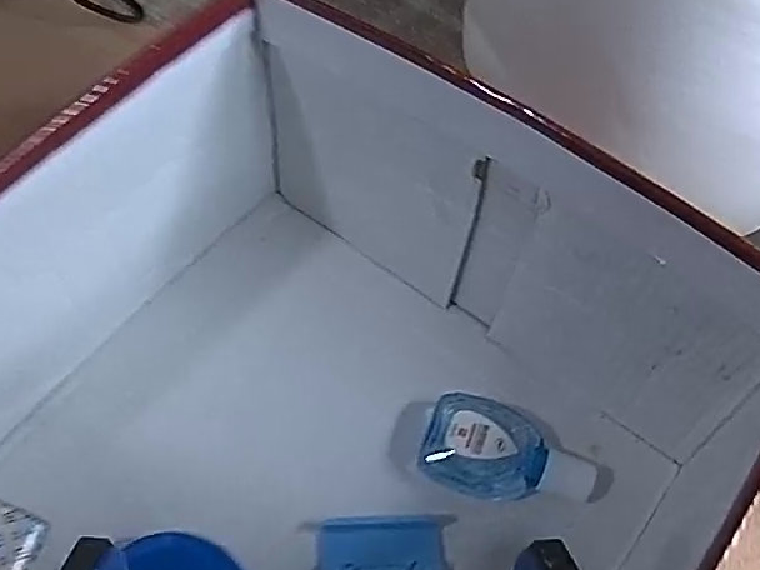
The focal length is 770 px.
If the robot picked up the small blue bottle, would it need to carry it left or right to reach the box at pixel (191, 311)?
A) right
B) left

B

Is a gripper opening of 1 centimetre too small to fit around the small blue bottle?
A) No
B) Yes

B

For moving the box at pixel (191, 311) to the small blue bottle, state the direction in the image: up or down.
A) up
B) down

B

